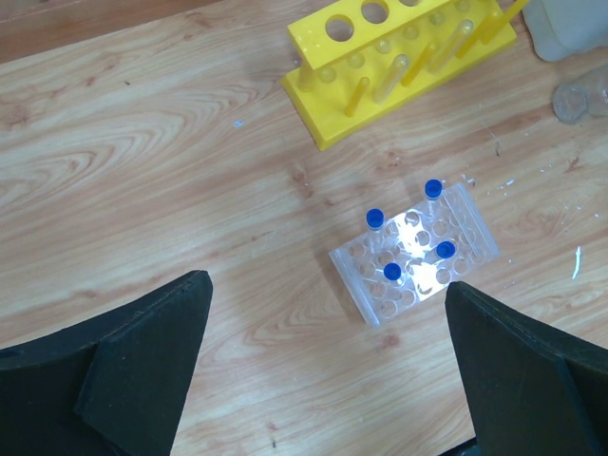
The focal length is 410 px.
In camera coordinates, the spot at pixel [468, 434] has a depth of 374 millimeters.
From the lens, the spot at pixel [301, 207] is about 383 millimeters away.
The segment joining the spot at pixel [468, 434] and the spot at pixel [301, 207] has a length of 266 millimeters.
